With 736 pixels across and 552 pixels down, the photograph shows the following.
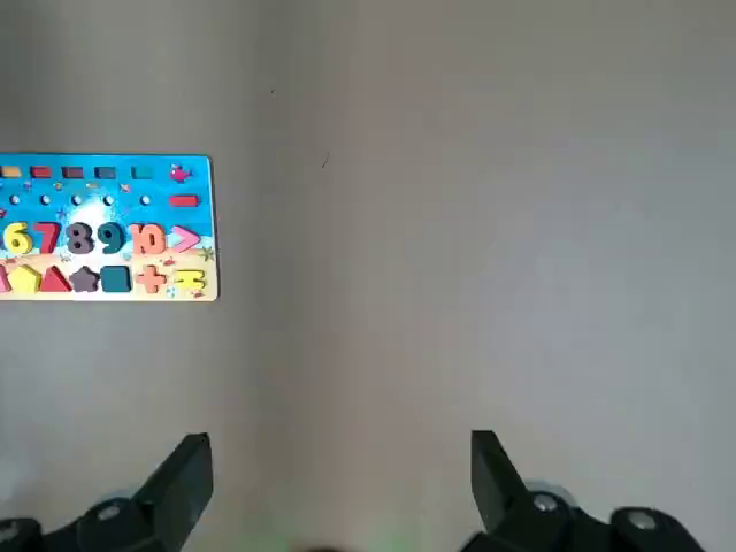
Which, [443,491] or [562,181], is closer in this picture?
[562,181]

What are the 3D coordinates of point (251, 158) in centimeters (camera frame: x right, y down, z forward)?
(-14.0, -14.3, 52.8)

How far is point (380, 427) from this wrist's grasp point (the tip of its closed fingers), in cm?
46.4

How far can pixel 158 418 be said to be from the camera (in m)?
0.595

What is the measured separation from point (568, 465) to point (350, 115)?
0.542 meters

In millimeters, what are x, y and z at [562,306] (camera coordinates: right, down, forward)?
(244, 36, 561)

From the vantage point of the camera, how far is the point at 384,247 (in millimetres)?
550

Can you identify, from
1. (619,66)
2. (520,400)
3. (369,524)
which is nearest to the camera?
(619,66)

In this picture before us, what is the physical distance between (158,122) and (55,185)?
0.483 ft

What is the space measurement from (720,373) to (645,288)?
0.525 feet

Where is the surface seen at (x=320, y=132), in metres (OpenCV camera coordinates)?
(-0.058, -0.171, 0.522)

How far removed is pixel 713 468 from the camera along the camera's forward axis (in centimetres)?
60.6

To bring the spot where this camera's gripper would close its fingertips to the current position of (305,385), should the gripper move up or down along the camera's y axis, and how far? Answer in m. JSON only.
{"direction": "down", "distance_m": 0.087}

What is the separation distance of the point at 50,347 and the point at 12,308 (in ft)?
0.218

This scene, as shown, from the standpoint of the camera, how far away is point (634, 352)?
572 mm

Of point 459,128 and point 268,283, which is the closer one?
point 459,128

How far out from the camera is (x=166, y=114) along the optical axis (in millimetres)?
516

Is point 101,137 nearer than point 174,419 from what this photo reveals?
Yes

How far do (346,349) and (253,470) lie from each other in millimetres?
221

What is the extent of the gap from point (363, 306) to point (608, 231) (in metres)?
0.314

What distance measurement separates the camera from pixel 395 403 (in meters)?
0.589

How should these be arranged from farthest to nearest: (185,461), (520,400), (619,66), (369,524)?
(369,524) → (520,400) → (619,66) → (185,461)

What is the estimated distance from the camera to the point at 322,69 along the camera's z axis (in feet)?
1.660

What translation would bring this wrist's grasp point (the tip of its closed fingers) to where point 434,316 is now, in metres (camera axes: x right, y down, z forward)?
(0.090, -0.005, 0.410)

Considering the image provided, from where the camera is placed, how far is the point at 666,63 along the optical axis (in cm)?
50.0

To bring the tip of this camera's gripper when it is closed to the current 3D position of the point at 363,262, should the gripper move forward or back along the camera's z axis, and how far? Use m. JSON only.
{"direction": "forward", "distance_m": 0.398}

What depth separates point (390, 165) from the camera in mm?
529
